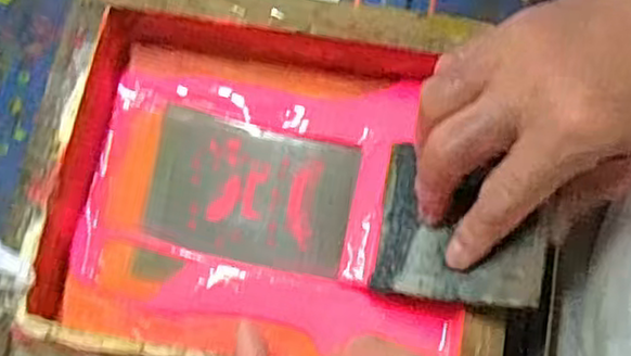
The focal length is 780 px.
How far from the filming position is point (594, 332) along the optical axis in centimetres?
40.9

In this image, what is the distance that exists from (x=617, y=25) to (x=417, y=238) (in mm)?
143

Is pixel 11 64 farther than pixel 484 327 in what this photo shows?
Yes

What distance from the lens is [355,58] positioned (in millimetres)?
466

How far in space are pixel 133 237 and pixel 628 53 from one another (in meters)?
0.281

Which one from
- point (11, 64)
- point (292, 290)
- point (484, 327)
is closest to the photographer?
point (484, 327)

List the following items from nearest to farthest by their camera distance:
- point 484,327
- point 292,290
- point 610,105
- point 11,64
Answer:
point 610,105 < point 484,327 < point 292,290 < point 11,64

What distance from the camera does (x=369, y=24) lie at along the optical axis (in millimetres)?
442

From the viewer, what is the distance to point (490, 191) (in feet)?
1.188

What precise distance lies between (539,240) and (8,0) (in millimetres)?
361

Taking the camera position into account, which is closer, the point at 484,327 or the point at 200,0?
the point at 484,327

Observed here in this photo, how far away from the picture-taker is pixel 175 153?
1.538 ft

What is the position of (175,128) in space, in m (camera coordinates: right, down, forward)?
(-0.084, -0.030, 0.473)

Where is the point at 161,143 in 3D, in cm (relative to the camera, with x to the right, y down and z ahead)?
(-9.2, -2.0, 47.1)

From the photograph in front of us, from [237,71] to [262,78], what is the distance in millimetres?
16

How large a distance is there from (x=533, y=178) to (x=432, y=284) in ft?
0.269

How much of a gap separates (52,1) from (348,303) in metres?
0.267

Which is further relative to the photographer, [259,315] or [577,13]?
[259,315]

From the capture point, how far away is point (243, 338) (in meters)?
0.375

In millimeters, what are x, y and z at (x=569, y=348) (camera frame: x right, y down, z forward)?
(148, 99, 452)

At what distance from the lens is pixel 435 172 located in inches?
14.66

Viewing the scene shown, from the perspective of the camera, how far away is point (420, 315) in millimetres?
422

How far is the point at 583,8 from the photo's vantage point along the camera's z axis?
37.0cm
